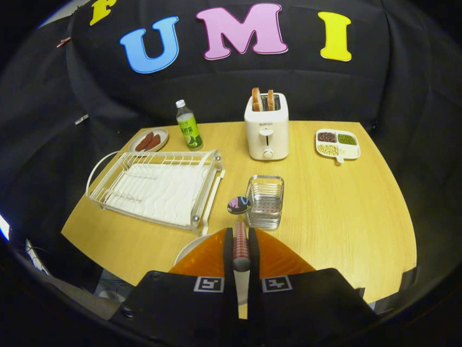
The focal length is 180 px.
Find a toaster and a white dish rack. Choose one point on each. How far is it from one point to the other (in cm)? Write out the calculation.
Toaster: at (266, 126), depth ≈ 45.5 cm
White dish rack: at (157, 187), depth ≈ 49.9 cm
Difference across the image ≈ 38.3 cm
Depth difference = 49.9 - 45.5 = 4.4 cm
Straight-line distance = √(difference across the image² + depth difference²) = √(38.3² + 4.4²) = 38.6 cm
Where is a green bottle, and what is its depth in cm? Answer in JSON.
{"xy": [189, 125], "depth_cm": 55.9}
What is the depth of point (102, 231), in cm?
37.9
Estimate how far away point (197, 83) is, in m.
0.70
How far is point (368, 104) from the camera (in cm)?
71.1
